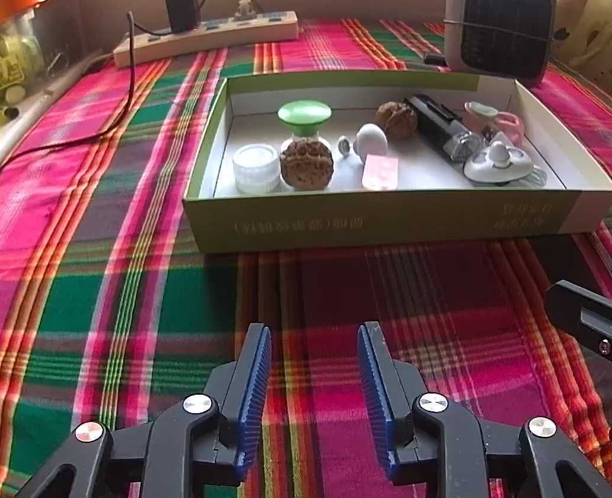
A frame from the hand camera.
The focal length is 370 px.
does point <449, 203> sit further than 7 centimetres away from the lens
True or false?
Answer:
True.
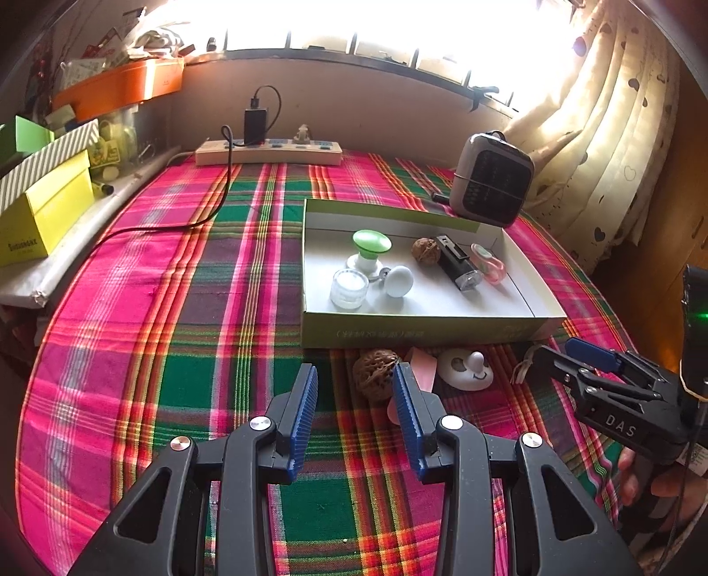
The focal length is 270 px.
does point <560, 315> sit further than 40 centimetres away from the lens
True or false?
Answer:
False.
